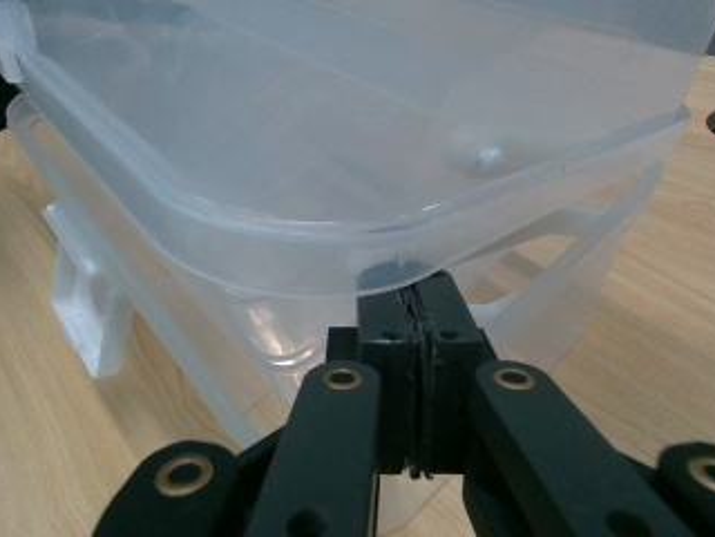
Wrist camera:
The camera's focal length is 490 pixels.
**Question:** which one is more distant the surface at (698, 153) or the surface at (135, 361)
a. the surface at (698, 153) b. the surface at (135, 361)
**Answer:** a. the surface at (698, 153)

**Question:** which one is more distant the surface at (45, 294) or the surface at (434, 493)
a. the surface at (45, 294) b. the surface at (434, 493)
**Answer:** a. the surface at (45, 294)

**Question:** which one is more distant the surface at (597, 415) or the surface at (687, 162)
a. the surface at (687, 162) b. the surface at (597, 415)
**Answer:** a. the surface at (687, 162)

